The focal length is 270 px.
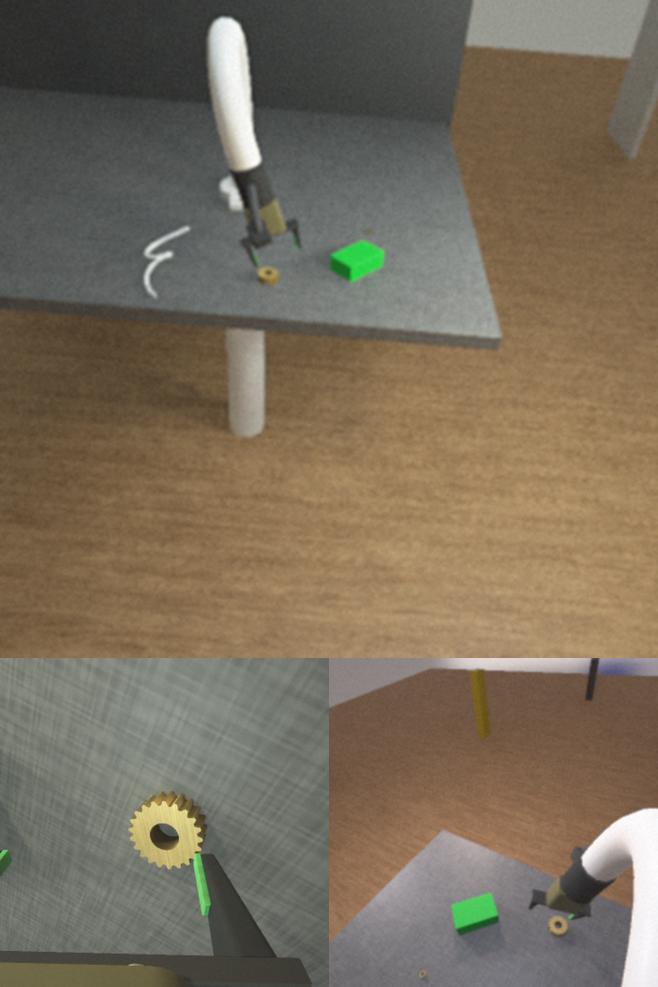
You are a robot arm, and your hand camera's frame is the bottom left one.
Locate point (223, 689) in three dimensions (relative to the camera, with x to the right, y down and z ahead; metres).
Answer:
(0.023, -0.051, 0.104)

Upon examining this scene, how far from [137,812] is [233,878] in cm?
6.1

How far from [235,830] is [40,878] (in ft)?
0.453

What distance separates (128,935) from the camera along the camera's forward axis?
0.184 meters

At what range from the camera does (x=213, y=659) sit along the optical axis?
0.330ft

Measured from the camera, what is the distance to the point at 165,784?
12.8 centimetres

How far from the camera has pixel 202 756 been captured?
0.384ft

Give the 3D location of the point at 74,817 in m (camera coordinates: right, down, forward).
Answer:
(-0.052, -0.003, 0.152)

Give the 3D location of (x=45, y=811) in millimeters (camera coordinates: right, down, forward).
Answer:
(-71, -6, 156)

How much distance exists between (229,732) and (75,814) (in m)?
0.093

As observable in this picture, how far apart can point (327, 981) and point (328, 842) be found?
0.088 m

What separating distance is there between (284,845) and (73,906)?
0.470 ft

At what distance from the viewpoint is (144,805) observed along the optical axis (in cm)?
12.0

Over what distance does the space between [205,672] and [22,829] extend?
140 millimetres

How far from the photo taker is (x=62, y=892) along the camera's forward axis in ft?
0.605

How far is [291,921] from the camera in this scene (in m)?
0.141

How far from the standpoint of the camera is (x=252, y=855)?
13.1 centimetres

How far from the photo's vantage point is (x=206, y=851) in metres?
0.137
